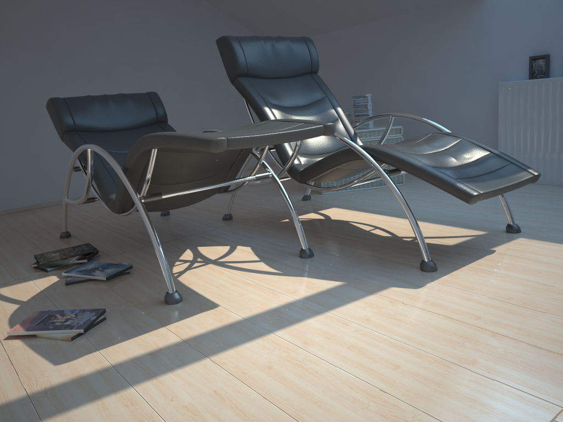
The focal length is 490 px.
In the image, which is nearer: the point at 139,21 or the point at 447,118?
the point at 447,118

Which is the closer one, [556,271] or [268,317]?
[268,317]

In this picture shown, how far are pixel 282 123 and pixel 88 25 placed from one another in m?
3.50

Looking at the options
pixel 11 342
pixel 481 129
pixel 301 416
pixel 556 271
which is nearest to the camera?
pixel 301 416

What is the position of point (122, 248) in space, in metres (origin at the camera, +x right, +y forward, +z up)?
(-0.99, 3.03, -0.23)

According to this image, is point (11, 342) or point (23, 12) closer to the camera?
point (11, 342)

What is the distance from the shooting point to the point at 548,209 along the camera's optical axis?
9.98 feet

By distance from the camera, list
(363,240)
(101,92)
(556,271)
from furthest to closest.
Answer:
(101,92) → (363,240) → (556,271)

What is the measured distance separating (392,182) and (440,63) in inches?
103

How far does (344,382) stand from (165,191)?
1537 millimetres

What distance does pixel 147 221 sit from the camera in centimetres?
214

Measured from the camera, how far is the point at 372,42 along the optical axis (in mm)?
4943

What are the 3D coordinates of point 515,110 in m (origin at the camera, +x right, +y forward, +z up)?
(1.84, 3.83, 0.79)

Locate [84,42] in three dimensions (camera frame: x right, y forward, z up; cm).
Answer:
(-194, 480, 167)

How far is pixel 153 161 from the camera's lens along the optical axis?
2.12 meters

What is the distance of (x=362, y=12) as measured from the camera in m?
4.77

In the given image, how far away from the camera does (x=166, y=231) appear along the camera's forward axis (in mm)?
3364

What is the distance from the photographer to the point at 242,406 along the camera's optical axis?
4.34 feet

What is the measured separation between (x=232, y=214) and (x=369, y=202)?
40.9 inches

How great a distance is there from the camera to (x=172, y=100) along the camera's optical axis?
5441mm

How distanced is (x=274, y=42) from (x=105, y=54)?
7.93ft

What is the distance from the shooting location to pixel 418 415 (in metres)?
1.22

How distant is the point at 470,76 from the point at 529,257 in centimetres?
243
